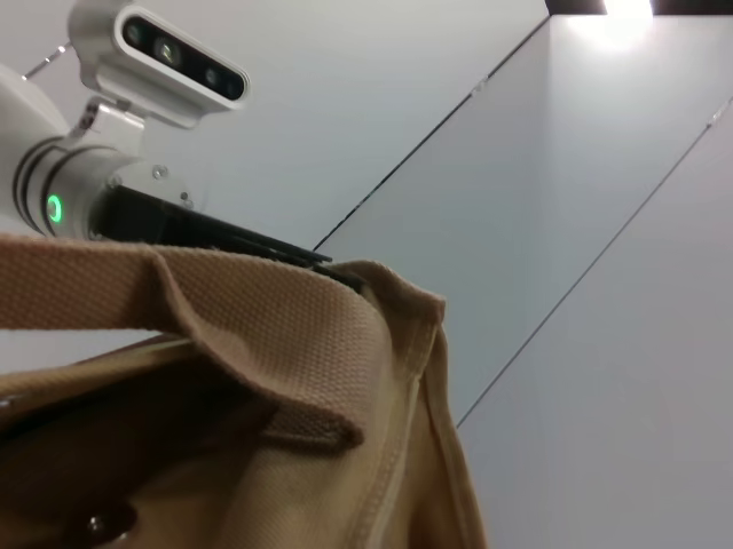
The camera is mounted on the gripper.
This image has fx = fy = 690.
How far is pixel [559, 382] from where the picture was taken? 26.0 inches
Can you tell how far pixel [307, 151] is from the camera? 37.8 inches
Of pixel [593, 511] and pixel [56, 71], which has the smaller depth? Pixel [593, 511]
Find the distance between pixel [93, 55] and the camera. 12.4 inches
Work out how far pixel [698, 476] is from the camera's viewpoint. 21.6 inches
What is the depth value of pixel [269, 125]? 36.3 inches
